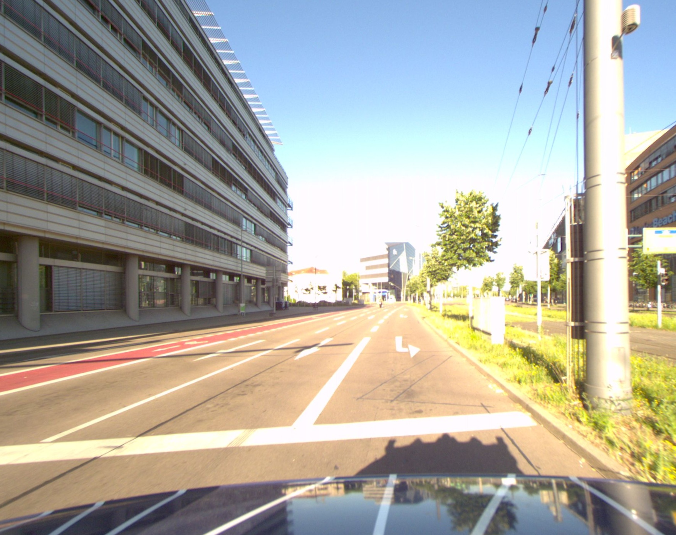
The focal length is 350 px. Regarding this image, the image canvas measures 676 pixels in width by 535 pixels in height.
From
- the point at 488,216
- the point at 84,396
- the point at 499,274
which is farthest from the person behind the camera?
the point at 499,274

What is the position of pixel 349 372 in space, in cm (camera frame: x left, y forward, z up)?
(-33, 800, -243)

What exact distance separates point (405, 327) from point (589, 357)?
609 inches

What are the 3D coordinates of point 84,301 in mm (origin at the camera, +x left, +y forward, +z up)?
(12506, 19997, -1858)

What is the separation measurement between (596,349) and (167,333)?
20.7 meters

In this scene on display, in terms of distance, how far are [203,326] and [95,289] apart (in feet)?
19.7

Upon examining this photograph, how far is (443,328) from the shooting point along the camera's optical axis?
15166 mm

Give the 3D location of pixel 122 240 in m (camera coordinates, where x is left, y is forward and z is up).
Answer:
(11.21, 21.13, 1.32)

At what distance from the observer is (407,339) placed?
13.6 m

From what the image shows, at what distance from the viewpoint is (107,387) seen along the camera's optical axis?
799cm

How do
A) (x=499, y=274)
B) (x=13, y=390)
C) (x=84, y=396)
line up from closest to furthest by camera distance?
(x=84, y=396), (x=13, y=390), (x=499, y=274)

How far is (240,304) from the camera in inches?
1467

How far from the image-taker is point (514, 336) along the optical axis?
513 inches

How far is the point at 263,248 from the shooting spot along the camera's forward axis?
46.0 m

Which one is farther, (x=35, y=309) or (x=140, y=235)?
(x=140, y=235)

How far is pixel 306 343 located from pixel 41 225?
39.1 ft

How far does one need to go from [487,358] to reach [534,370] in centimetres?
159

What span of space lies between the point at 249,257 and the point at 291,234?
905 inches

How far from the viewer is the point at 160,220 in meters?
24.7

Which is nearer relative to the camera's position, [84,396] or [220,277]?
[84,396]

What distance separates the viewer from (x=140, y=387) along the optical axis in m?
7.78

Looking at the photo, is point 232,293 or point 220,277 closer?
point 220,277

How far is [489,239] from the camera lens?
1332 cm
